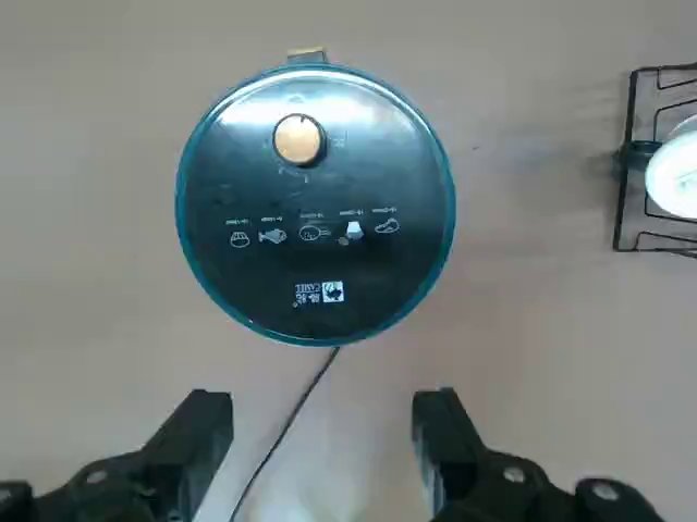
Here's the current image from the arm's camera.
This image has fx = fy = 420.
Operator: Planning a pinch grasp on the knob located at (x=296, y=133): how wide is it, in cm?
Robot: 3 cm
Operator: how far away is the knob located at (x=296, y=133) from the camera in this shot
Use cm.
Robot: 28 cm
